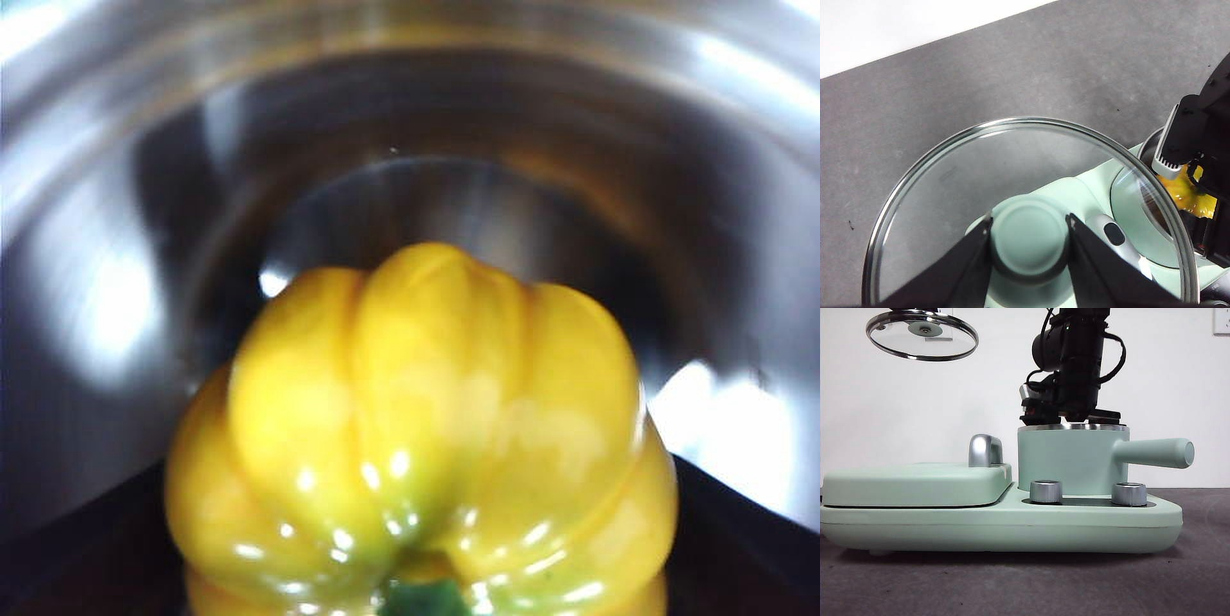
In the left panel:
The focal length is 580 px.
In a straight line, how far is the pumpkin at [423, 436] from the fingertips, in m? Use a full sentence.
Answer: The separation between the fingertips and the pumpkin at [423, 436] measures 0.056 meters.
